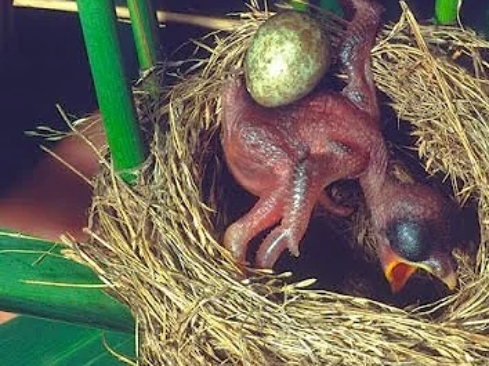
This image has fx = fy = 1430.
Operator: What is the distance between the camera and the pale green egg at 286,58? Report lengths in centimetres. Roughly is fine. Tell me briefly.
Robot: Somewhere near 26 centimetres.
